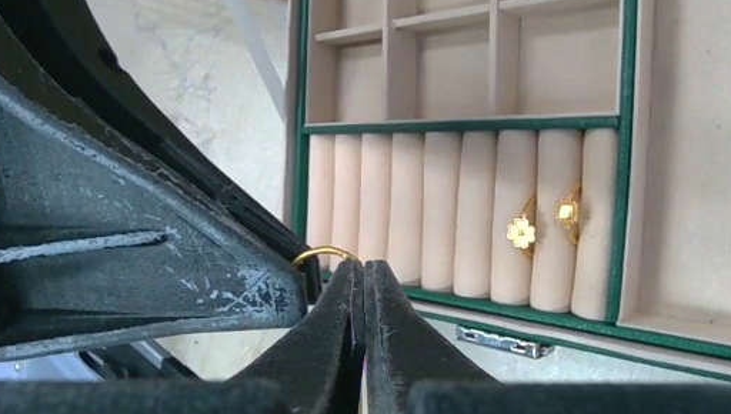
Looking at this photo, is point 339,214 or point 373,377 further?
point 339,214

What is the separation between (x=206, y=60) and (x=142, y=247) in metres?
0.318

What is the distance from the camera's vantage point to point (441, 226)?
24.0cm

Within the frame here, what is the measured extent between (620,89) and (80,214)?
15.7cm

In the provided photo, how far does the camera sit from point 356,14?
0.283 meters

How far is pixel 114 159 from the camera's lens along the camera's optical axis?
13.5 centimetres

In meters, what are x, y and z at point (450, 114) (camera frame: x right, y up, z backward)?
(0.034, 0.037, -0.252)

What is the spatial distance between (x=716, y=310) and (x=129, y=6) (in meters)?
0.476

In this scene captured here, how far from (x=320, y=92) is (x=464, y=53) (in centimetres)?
7.3

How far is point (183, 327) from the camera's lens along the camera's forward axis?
143mm

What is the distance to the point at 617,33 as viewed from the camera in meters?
0.207

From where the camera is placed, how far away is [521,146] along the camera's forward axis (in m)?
0.216

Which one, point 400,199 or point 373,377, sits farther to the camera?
point 400,199

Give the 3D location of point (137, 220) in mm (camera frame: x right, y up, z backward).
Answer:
(-51, -3, -140)

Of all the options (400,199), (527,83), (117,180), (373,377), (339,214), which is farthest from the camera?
(339,214)

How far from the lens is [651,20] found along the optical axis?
0.637 ft

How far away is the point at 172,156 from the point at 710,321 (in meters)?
0.165

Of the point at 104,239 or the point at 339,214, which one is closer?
the point at 104,239

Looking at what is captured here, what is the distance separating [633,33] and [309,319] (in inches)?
5.63

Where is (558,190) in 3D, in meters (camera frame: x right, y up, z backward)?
(0.065, 0.006, -0.208)

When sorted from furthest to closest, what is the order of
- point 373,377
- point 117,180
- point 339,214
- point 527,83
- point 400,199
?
point 339,214 → point 400,199 → point 527,83 → point 117,180 → point 373,377

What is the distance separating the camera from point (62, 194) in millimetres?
140

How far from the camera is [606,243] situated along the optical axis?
19.6cm
